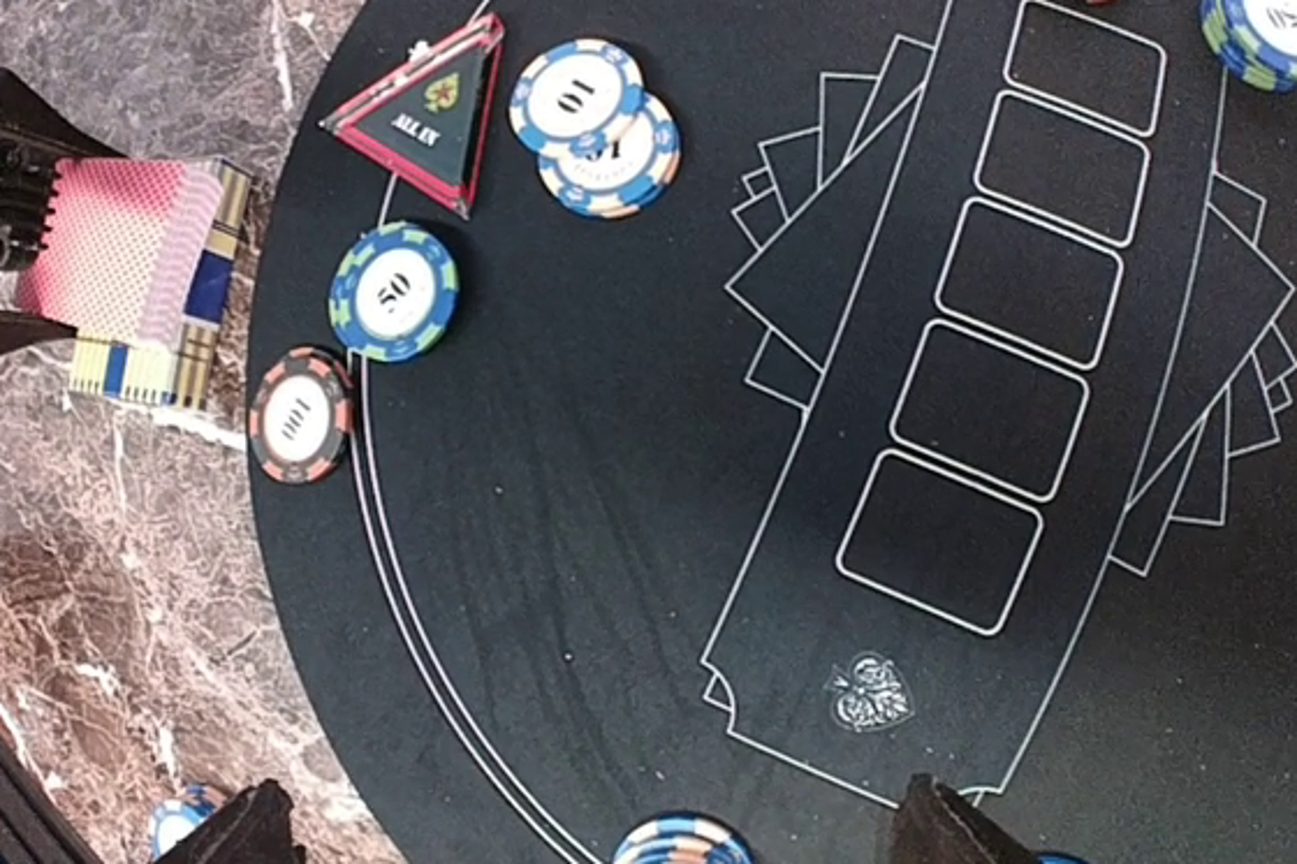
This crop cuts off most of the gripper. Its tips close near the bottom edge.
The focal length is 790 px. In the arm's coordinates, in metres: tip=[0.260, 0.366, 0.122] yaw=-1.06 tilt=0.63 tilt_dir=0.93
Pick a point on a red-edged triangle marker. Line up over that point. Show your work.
Red-edged triangle marker: pixel (420, 121)
Spot straight below the gripper: (718, 688)
Gap right in the image ≈ -0.088 m
Gap up in the image ≈ 0.168 m
Image right, in the arm's axes = (cos(yaw), sin(yaw)) = (cos(-1.06), sin(-1.06)) = (0.489, -0.872)
Image up, in the arm's axes = (-sin(yaw), cos(yaw)) = (0.872, 0.489)
Move = gap right × image right + gap up × image up = -0.088 × (0.489, -0.872) + 0.168 × (0.872, 0.489) = (0.103, 0.159) m
Target = tip + move = (0.260, 0.366) + (0.103, 0.159) = (0.363, 0.525) m
Distance to move = √(0.103² + 0.159²) = 0.189 m
Already lined up (within 0.02 m)? 0.189 ≥ 0.02, so no
